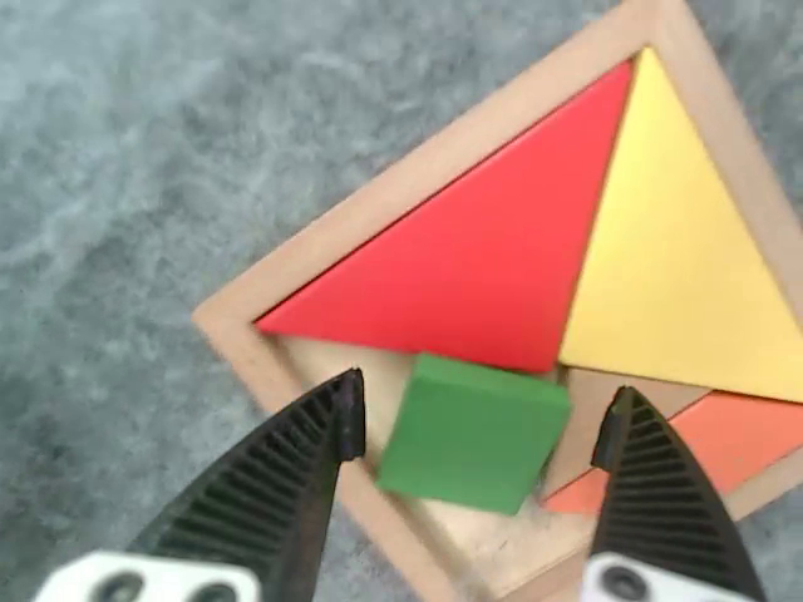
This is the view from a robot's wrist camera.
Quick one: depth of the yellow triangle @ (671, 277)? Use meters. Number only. 0.129
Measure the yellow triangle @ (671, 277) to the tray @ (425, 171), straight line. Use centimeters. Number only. 6.0
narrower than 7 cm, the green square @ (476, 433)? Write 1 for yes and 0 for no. 1
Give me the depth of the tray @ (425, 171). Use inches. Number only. 4.9
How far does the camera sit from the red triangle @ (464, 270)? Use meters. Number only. 0.127
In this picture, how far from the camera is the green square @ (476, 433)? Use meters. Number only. 0.128
